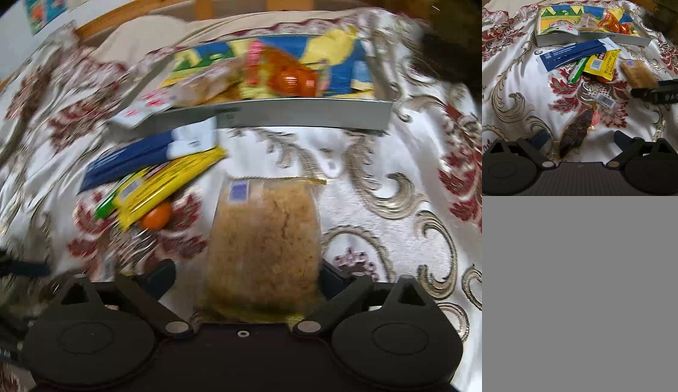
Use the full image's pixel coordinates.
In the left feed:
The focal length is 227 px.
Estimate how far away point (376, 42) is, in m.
0.242
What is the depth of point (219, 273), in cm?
12.6
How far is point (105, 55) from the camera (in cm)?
37.2
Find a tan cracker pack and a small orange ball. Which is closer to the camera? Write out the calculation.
Tan cracker pack: at (265, 241), depth ≈ 13.5 cm
Small orange ball: at (156, 216), depth ≈ 17.7 cm
Compare the depths: 13.5 < 17.7
Closer: tan cracker pack
